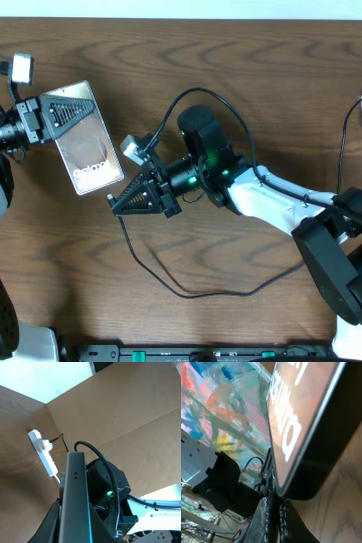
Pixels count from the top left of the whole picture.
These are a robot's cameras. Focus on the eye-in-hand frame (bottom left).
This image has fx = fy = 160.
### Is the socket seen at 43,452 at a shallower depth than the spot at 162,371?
Yes

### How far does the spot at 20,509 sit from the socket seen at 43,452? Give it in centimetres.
28.1 cm

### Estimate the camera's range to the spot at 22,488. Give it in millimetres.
479 mm

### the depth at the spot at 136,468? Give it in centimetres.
102.0 cm

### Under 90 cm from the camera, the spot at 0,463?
Yes

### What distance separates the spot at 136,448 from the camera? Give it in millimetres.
1011 mm

